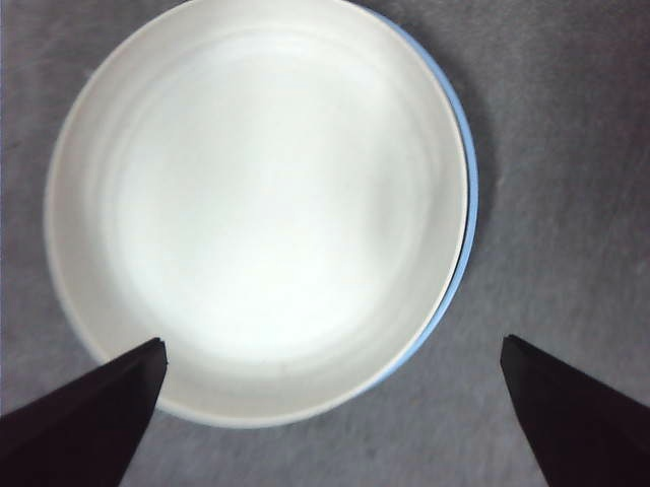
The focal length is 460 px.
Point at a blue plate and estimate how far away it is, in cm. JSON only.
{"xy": [473, 204], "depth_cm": 20.1}
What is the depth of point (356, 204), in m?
0.23
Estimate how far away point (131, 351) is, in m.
0.11
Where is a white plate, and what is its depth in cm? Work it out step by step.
Location: (260, 208)
Edge pixels: (44, 214), (476, 214)
Size in the image = 476 - 44 = 432 px
Real size ≈ 22.5 cm
Distance = focal length * real size / size in the image = 460 * 22.5 / 432 = 24.0 cm
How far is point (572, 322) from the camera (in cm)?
21.0
